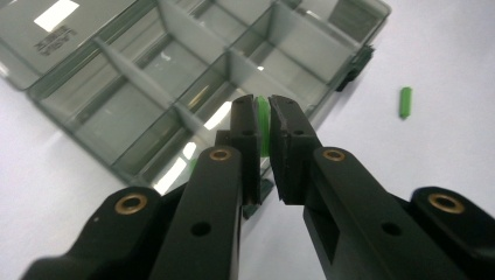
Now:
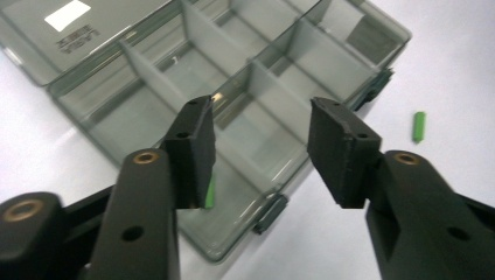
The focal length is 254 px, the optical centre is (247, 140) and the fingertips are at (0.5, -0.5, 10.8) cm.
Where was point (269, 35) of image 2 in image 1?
[247, 21]
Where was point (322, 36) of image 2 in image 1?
[300, 18]
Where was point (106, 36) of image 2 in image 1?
[84, 36]
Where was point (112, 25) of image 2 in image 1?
[90, 23]
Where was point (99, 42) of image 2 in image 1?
[77, 42]
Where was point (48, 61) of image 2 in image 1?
[27, 64]
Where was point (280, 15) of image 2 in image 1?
[257, 1]
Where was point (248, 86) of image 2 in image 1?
[229, 75]
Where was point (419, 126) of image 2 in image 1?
[406, 102]
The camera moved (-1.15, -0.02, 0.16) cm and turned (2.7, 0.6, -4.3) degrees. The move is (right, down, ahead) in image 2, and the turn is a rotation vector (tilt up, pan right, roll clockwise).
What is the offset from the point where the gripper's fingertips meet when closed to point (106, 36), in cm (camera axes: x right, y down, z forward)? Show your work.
In image 1: (84, 36)
Lens distortion: small
Corrected for the turn = (84, 36) rotated by (-2.7, -0.6, 4.3) degrees = (91, 37)
Shift in x = 91 - 106 = -15 px
Pixels from centre = 91 - 247 = -156 px
Depth = (focal length * move right - pixels from centre * move ahead) / shift = (254 * (-1.15) - (-156) * 0.16) / (-15) = (-292.1 - (-24.96)) / (-15) = -267.14 / (-15) = 17.8 cm
Right of the camera = (x - centre x) * depth / focal length = (106 - 247) * 17.8 / 254 = -9.9 cm
Down from the camera = (y - centre y) * depth / focal length = (36 - 140) * 17.8 / 254 = -7.3 cm
Offset = (right, down, depth) - fingertips = (-9.9, -7.3, 17.8) - (0.5, -0.5, 10.8) = (-10.4, -6.8, 7.0) cm
Between the fingers? no
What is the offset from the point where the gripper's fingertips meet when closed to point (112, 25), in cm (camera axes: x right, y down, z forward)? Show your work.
In image 1: (90, 23)
Lens distortion: small
Corrected for the turn = (90, 23) rotated by (-2.7, -0.6, 4.3) degrees = (98, 25)
Shift in x = 98 - 112 = -14 px
Pixels from centre = 98 - 247 = -149 px
Depth = (focal length * move right - pixels from centre * move ahead) / shift = (254 * (-1.15) - (-149) * 0.16) / (-14) = (-292.1 - (-23.84)) / (-14) = -268.26 / (-14) = 19.2 cm
Right of the camera: about -10.3 cm
Down from the camera: about -8.8 cm
Offset = (right, down, depth) - fingertips = (-10.3, -8.8, 19.2) - (0.5, -0.5, 10.8) = (-10.8, -8.3, 8.4) cm
Between the fingers? no
